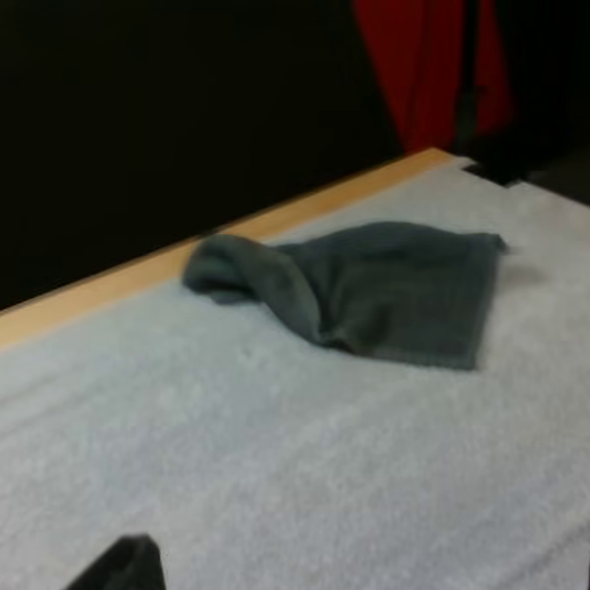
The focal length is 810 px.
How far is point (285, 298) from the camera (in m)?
0.685
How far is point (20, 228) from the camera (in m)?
1.017
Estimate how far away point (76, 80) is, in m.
0.959
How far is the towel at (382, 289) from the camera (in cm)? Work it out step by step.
Actual span ≈ 26.8 cm
Opposite edges: (188, 264), (489, 303)
Span in the image = √((489 − 188)² + (303 − 264)²) = 304 px
Depth = focal length × actual span / span in the image = 810 × 26.8 / 304 = 71.4 cm
